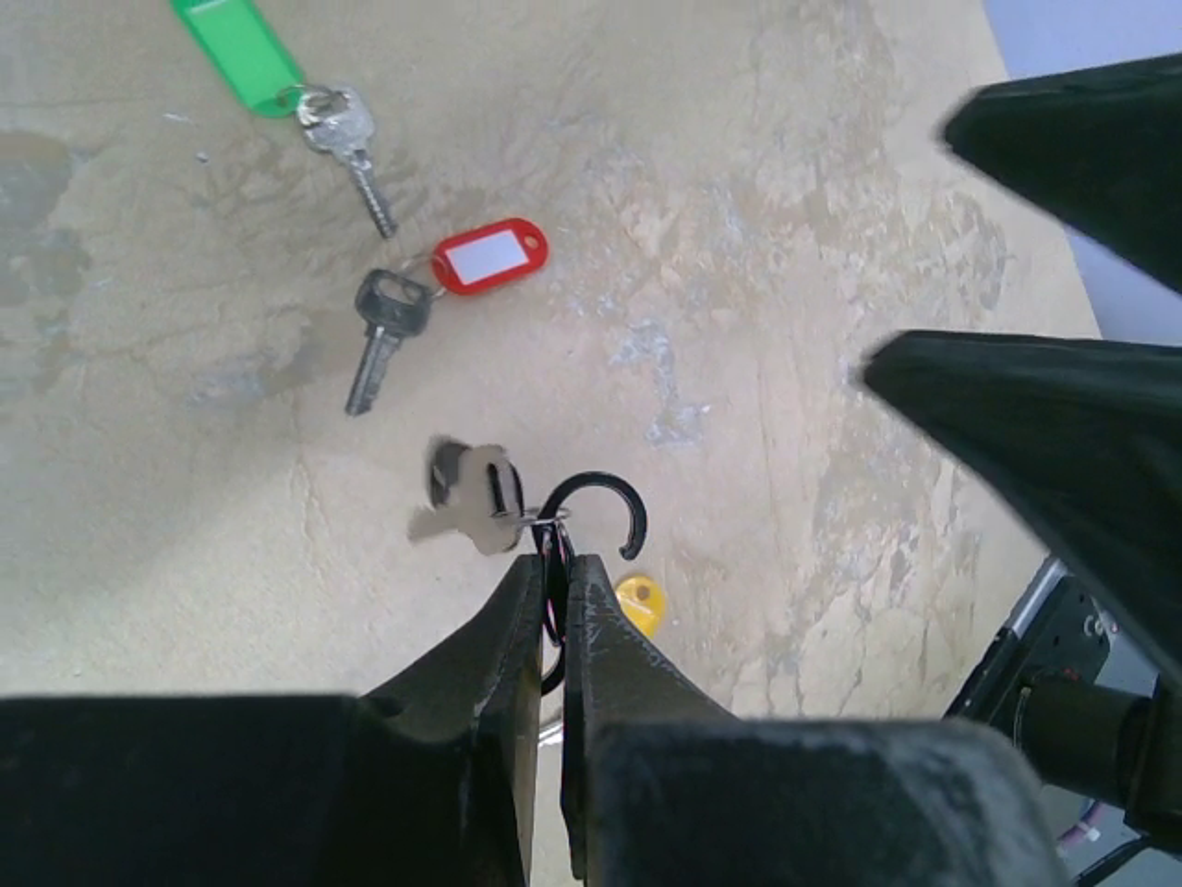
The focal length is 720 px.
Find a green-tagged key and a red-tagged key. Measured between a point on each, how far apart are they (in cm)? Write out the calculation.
Green-tagged key: at (231, 28), depth ≈ 22.3 cm
Red-tagged key: at (490, 257), depth ≈ 26.5 cm
Offset in the image plane ≈ 9.7 cm
Depth offset = 26.5 - 22.3 = 4.2 cm
Straight-line distance = √(offset in the image plane² + depth offset²) = √(9.7² + 4.2²) = 10.6 cm
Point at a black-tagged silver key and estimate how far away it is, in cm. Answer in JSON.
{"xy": [392, 303], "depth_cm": 24.9}
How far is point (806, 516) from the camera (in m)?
0.35
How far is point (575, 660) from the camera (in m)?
0.09
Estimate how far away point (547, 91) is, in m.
0.28
